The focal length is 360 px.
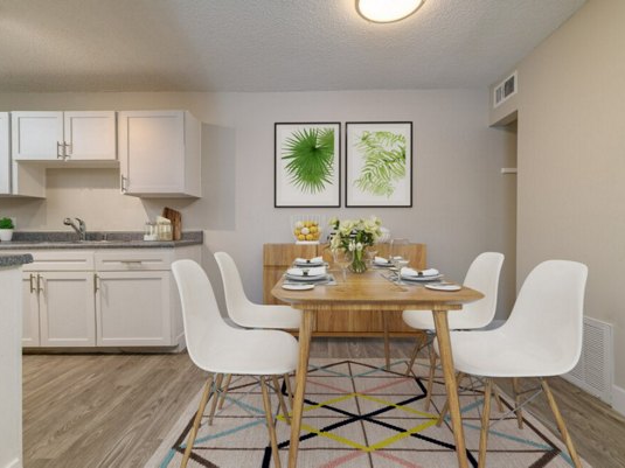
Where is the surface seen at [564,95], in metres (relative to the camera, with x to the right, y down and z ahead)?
(1.83, -1.01, 2.66)

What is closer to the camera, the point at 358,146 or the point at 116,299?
the point at 116,299

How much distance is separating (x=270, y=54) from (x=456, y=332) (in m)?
2.56

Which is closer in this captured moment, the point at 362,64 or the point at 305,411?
the point at 305,411

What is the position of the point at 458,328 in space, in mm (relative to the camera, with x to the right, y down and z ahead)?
(865, 561, 2162)

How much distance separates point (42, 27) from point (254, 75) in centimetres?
164

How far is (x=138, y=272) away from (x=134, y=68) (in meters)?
1.85

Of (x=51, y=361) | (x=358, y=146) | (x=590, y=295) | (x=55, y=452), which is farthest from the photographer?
(x=358, y=146)

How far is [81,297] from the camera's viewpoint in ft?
10.1

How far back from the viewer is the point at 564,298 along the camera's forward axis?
1588 mm

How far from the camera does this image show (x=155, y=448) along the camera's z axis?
68.6 inches

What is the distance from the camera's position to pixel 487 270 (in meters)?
2.29

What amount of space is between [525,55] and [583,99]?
3.01 ft

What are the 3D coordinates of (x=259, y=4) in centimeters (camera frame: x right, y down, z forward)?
(-35, -151, 236)

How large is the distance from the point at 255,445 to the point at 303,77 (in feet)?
10.1

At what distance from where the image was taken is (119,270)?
3072 millimetres

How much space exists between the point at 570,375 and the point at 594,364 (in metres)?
0.26

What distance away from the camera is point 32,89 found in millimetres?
3660

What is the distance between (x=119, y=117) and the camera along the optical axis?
3371 millimetres

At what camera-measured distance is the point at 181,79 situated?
3509 mm

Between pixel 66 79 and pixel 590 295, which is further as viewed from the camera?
pixel 66 79

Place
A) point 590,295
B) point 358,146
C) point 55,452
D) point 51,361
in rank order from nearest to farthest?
point 55,452
point 590,295
point 51,361
point 358,146

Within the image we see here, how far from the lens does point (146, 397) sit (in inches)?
90.8
